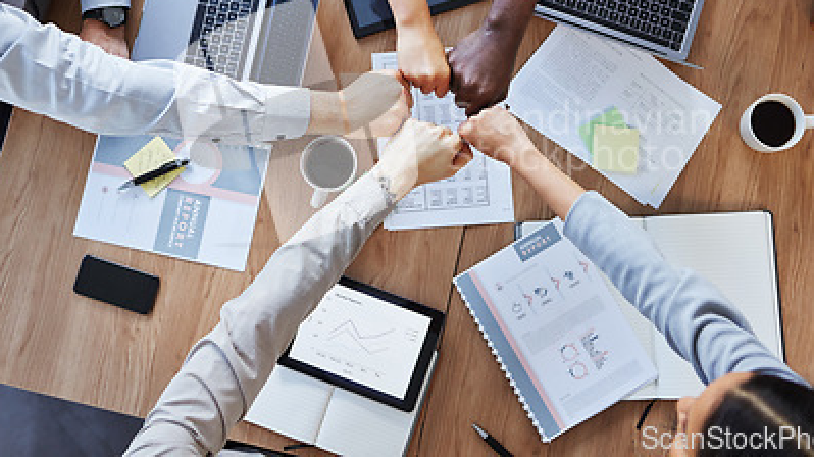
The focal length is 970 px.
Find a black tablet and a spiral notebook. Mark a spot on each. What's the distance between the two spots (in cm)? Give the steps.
Black tablet: at (368, 343), depth ≈ 152.1 cm
Spiral notebook: at (553, 331), depth ≈ 153.3 cm
Gap across the image ≈ 29.4 cm
Depth gap = 153.3 − 152.1 = 1.2 cm
Total distance = √(gap across the image² + depth gap²) = √(29.4² + 1.2²) = 29.4 cm
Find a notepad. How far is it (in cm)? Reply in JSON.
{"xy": [717, 264], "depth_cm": 155.5}
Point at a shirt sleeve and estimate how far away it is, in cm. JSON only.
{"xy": [670, 294], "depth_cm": 139.1}
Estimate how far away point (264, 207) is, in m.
1.58
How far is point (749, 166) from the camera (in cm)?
160.6
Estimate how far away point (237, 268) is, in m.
1.57
